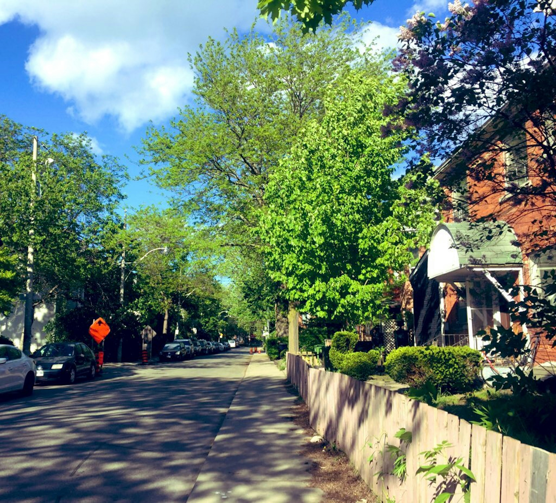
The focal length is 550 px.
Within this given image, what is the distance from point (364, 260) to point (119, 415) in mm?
8507

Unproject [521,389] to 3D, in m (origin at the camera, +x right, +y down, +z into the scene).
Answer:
(2.18, 1.23, 4.87)

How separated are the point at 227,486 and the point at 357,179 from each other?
11350 millimetres

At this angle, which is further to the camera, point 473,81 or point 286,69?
point 286,69

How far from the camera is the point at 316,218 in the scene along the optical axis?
614 inches

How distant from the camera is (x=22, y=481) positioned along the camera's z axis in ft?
20.7

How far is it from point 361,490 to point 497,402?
184 centimetres

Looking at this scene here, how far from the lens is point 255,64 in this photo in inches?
1005

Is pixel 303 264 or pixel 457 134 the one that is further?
pixel 303 264

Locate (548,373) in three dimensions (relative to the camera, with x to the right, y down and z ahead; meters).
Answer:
(3.65, 1.64, 7.37)

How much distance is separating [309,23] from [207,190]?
21.3 m

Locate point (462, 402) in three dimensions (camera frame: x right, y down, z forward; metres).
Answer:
(3.73, 3.06, 11.04)

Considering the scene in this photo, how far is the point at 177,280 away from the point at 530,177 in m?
45.1

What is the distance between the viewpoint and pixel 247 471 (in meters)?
7.02

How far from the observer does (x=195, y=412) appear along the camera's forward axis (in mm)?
12164

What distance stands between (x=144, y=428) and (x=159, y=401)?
392 centimetres

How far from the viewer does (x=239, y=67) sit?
26.0 metres

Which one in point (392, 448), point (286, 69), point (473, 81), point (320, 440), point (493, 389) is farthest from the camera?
point (286, 69)

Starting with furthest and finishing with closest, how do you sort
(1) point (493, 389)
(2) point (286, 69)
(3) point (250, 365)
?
(3) point (250, 365) → (2) point (286, 69) → (1) point (493, 389)

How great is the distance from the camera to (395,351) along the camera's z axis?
46.9 ft

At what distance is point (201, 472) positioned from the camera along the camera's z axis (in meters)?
6.99

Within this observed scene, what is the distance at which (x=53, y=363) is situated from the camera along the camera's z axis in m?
18.5

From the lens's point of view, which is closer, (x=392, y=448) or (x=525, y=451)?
(x=525, y=451)
